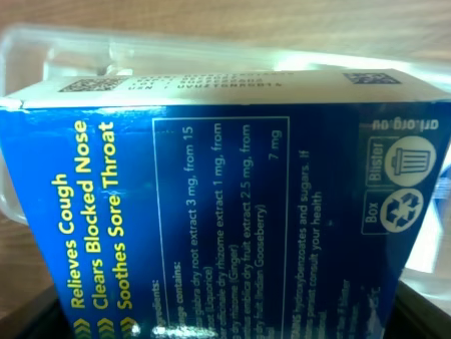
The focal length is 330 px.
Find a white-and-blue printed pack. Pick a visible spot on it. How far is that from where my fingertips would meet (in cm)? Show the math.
Where the fingertips would meet: pixel (226, 276), depth ~ 9.5 cm
White-and-blue printed pack: pixel (224, 192), depth ~ 5.9 cm
Forward = object depth - fingertip depth = 5.9 - 9.5 = -3.6 cm
Right of the fingertips ~ 0.0 cm
Down from the fingertips ~ -2.9 cm
Distance = sqrt(forward**2 + right**2 + down**2) = sqrt((-3.6)**2 + 0.0**2 + (-2.9)**2) = 4.6 cm
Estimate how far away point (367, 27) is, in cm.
24.2
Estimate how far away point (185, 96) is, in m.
0.055
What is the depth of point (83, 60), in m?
0.310
